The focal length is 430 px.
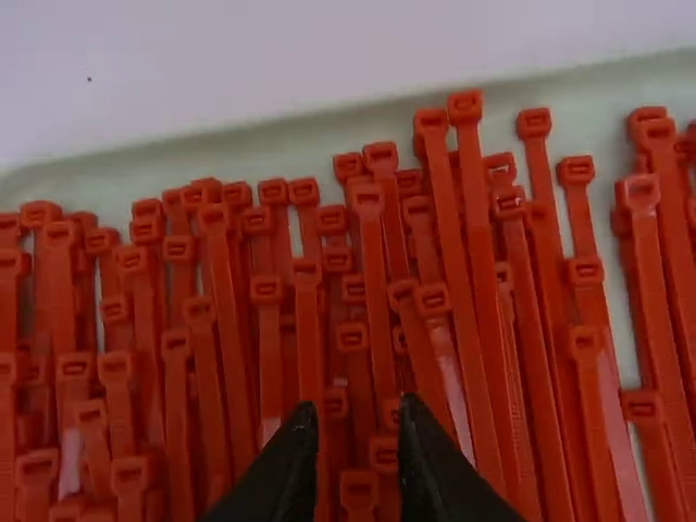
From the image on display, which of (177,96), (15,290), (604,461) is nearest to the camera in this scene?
(604,461)

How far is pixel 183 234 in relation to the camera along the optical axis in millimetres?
130

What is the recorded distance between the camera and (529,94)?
0.431 ft

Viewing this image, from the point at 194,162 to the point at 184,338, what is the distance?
5.8 cm

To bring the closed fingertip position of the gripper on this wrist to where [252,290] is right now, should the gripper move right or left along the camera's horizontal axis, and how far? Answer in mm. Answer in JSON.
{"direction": "left", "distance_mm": 29}

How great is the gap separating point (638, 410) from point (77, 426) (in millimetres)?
147

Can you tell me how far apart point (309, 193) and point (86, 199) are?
0.249 ft

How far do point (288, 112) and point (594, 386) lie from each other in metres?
0.12

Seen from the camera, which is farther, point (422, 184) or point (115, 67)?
point (115, 67)

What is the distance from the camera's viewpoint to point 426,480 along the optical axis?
73mm

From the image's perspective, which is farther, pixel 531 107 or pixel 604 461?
pixel 531 107

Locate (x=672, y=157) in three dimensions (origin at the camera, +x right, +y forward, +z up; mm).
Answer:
(87, 116, 30)

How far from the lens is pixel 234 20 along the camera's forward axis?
6.14 inches

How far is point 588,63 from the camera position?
0.13 m

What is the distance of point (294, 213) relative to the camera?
0.13 m

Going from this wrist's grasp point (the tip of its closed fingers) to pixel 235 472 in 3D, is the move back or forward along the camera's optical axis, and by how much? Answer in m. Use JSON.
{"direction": "back", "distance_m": 0.033}

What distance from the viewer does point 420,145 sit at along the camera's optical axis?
125 millimetres

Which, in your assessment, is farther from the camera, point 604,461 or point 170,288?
point 170,288

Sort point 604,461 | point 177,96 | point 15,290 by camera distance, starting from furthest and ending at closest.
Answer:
1. point 177,96
2. point 15,290
3. point 604,461

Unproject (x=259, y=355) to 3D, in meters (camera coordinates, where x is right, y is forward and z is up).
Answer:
(-0.028, 0.122, -0.026)

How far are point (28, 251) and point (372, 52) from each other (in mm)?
131

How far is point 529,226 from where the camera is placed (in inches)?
4.63

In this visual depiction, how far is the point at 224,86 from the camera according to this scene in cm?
15.0

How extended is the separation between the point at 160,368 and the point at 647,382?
0.434 feet

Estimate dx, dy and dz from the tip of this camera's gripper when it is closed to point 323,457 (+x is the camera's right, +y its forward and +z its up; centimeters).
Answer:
(-0.9, 1.3, -1.5)

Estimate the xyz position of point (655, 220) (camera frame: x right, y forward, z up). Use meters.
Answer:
(0.080, 0.112, 0.012)

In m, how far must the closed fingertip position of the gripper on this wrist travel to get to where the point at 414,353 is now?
0.03
